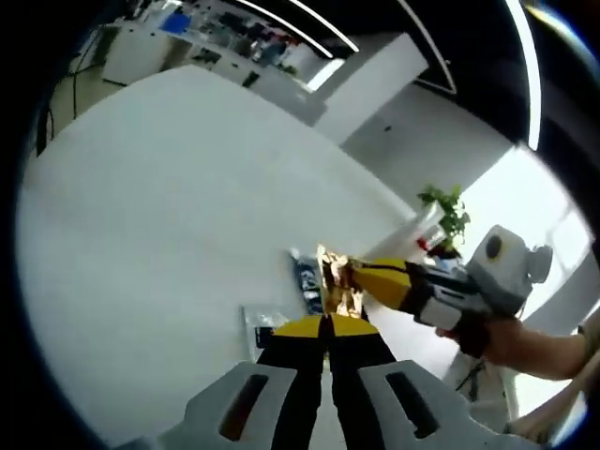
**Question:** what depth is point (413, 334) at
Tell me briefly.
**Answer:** 1.2 ft or so.

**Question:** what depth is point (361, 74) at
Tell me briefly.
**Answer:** 6.3 ft or so.

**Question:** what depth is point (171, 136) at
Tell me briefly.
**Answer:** 0.7 ft or so.

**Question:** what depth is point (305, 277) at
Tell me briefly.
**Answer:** 0.8 ft or so.

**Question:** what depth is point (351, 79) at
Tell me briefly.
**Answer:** 6.5 ft or so.

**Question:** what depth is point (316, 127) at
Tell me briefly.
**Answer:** 8.1 ft or so.

